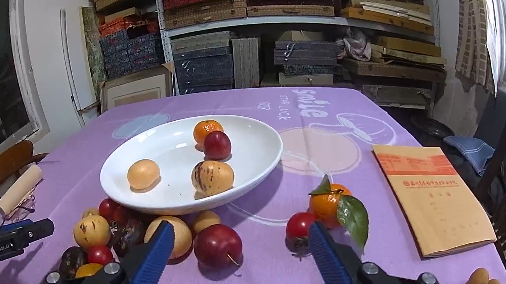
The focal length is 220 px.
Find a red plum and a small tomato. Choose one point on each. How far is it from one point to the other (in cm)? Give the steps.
Red plum: pixel (218, 246), depth ≈ 16.8 cm
Small tomato: pixel (300, 226), depth ≈ 18.4 cm
Difference across the image ≈ 7.1 cm
Depth difference = 18.4 − 16.8 = 1.6 cm
Total distance = √(difference across the image² + depth difference²) = √(7.1² + 1.6²) = 7.3 cm
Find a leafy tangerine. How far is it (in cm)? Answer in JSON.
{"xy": [331, 206], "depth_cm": 18.9}
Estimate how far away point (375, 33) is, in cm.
109.8
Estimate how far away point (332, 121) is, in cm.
42.8
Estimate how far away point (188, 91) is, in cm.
145.7
